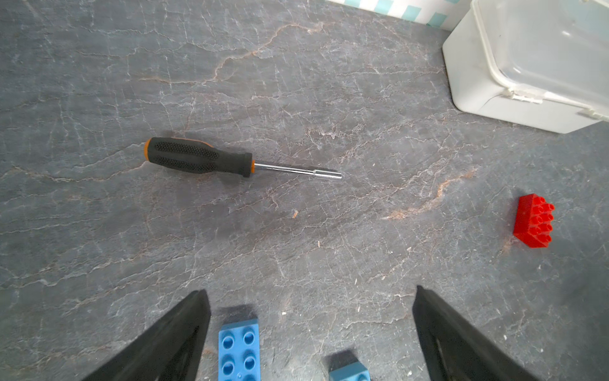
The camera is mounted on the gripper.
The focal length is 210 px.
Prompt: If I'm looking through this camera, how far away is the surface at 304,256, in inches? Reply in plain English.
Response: The camera sees the surface at 304,256 at a depth of 8.7 in.

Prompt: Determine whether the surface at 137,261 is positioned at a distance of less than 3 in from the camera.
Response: Nope.

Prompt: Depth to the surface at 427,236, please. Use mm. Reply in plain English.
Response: In this image, the depth of the surface at 427,236 is roughly 261 mm.

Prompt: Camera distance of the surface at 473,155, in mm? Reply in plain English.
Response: Relative to the camera, the surface at 473,155 sits at a depth of 321 mm.

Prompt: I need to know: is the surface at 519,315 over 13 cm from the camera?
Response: Yep.

